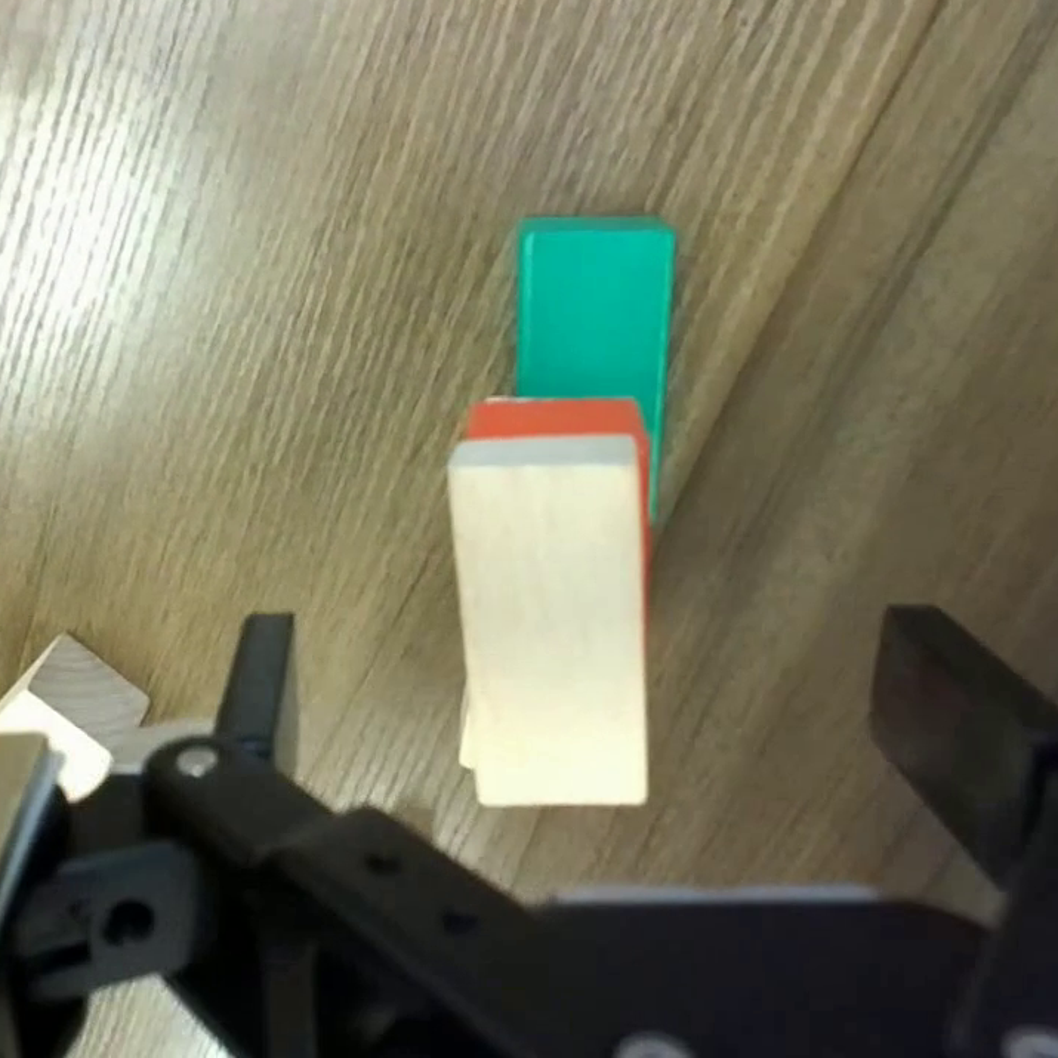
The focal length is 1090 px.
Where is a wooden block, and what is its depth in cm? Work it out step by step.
Pixel: (542, 490)
Opposite edges: (463, 623), (642, 619)
Span in the image = √((642 − 463)² + (623 − 619)²) = 179 px
True span ≈ 3.0 cm
Distance from the camera = focal length × true span ÷ span in the image = 1090 × 3.0 ÷ 179 = 18.3 cm
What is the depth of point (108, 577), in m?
0.272
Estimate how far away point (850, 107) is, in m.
0.219
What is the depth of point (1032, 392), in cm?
23.7
